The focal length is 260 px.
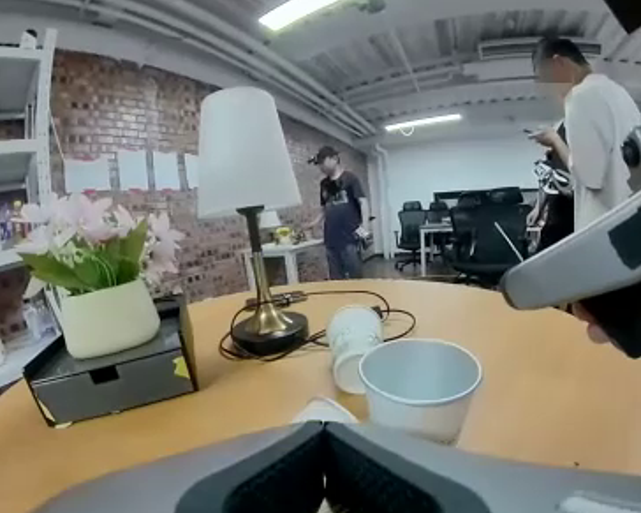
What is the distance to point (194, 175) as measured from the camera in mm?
2059

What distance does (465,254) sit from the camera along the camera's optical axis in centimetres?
231.4

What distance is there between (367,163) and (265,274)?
18.136 ft

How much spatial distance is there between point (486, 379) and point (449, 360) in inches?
5.70

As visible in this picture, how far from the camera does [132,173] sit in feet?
5.259

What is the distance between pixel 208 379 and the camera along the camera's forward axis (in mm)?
301

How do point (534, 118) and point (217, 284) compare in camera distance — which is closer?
point (217, 284)

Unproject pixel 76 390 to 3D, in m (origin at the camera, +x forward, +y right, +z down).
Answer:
(0.205, -0.269, 0.138)

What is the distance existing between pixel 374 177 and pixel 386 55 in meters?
2.565

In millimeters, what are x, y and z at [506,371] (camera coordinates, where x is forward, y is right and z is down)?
(250, 214, 125)

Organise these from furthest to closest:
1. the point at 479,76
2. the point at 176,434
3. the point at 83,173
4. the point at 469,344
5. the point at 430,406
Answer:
the point at 479,76 → the point at 83,173 → the point at 469,344 → the point at 176,434 → the point at 430,406

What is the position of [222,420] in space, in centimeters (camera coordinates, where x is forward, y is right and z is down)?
(22.4, -9.8, 16.0)

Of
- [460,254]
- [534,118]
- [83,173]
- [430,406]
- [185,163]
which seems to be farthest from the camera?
[534,118]

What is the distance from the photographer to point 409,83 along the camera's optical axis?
130.92 inches

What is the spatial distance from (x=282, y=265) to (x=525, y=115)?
4.745 meters

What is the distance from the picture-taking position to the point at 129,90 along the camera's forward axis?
60.65 inches

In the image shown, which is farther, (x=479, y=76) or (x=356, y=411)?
(x=479, y=76)

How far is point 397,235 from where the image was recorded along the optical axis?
4830 millimetres

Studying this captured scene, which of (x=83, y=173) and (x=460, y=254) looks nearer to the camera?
(x=83, y=173)

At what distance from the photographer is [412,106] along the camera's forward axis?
14.181 ft

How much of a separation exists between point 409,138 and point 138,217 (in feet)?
15.077

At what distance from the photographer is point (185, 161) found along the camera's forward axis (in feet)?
6.500

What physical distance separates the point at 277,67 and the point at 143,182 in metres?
1.768
